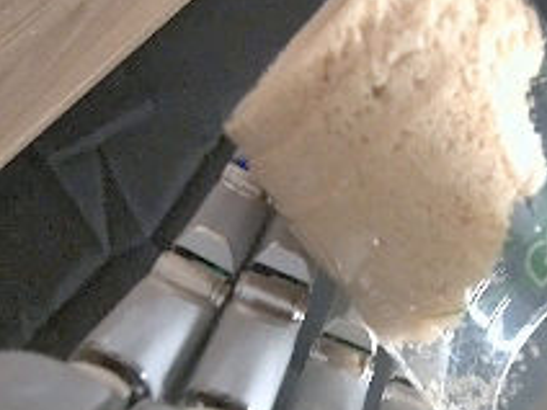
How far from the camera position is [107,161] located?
52.8 centimetres

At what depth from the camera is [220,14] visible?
0.560 m

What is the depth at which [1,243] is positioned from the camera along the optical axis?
0.508 metres

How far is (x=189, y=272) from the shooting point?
0.386 ft

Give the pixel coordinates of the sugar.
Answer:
[408,132]

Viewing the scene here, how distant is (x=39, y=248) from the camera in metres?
0.510

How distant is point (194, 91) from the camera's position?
21.42 inches

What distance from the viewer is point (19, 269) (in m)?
0.505

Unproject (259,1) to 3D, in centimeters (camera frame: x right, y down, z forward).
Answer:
(-0.6, -16.6, 56.5)

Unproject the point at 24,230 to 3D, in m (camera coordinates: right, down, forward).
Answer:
(-0.195, 0.024, 0.512)

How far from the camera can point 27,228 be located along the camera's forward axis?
0.512 m
